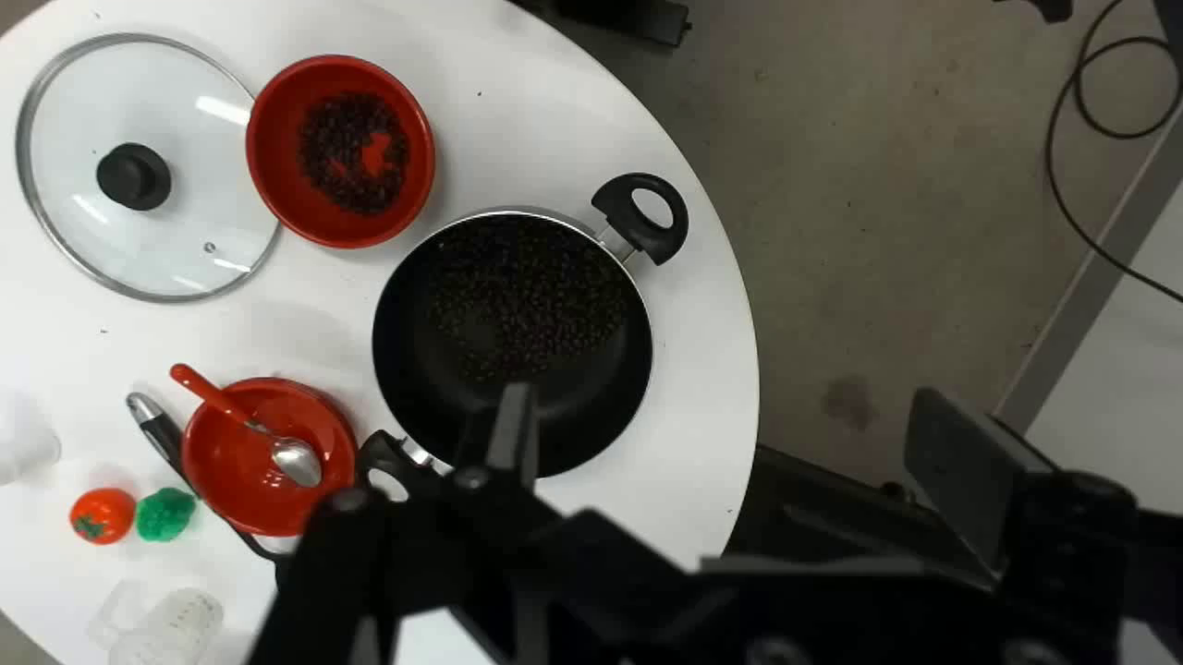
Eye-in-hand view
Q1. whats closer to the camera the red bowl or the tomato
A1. The red bowl.

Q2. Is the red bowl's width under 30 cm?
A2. Yes.

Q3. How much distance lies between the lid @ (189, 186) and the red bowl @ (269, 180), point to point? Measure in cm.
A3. About 10.6 cm.

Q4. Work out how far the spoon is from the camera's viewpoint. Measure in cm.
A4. About 68.3 cm.

